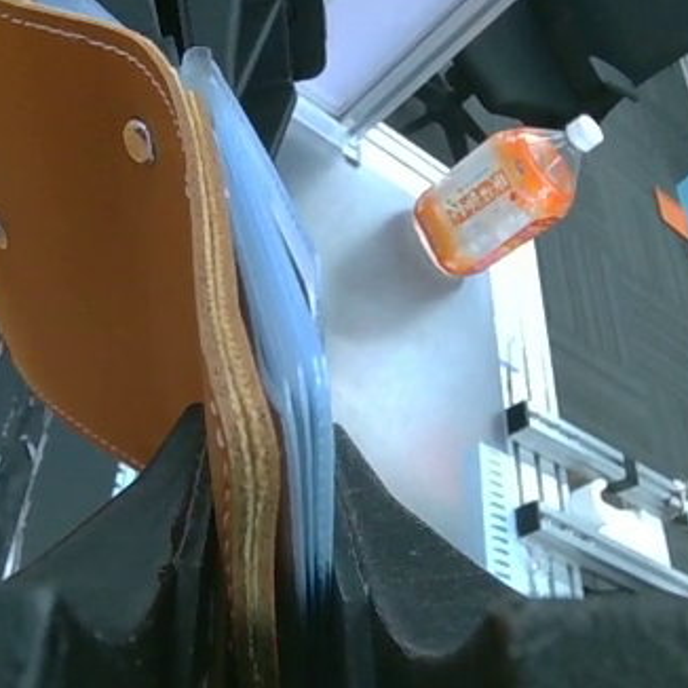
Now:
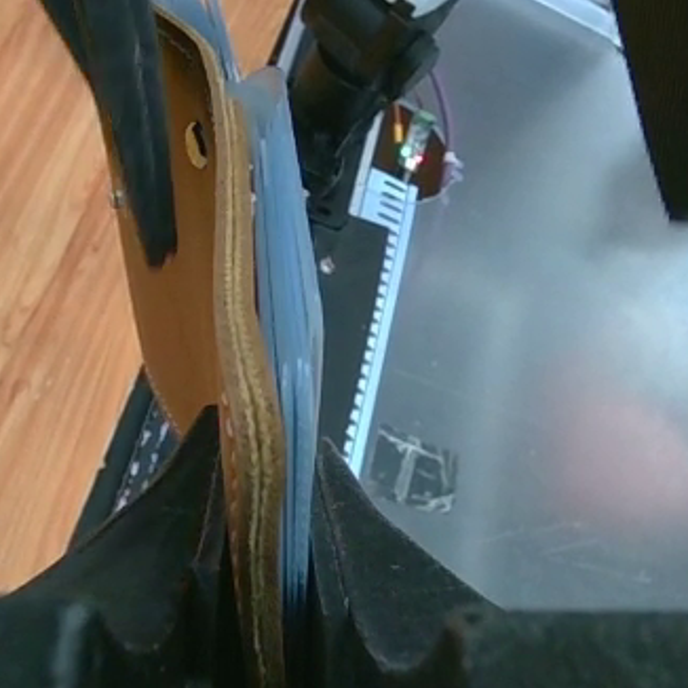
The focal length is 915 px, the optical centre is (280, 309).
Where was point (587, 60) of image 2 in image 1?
[320, 164]
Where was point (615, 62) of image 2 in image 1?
[341, 167]
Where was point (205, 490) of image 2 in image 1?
on the gripper
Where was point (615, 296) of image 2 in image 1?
[344, 388]
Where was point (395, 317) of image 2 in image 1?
hidden
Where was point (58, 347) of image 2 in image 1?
out of view
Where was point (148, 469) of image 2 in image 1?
out of view
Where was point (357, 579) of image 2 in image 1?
on the gripper
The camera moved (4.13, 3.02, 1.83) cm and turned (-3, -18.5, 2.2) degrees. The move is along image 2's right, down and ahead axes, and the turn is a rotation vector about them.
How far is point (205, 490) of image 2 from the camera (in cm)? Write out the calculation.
In image 1: it moves with the camera, so can't triangulate
Depth: about 10.5 cm
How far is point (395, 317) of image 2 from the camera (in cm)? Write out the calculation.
In image 1: hidden, so can't triangulate
Depth: about 61.4 cm
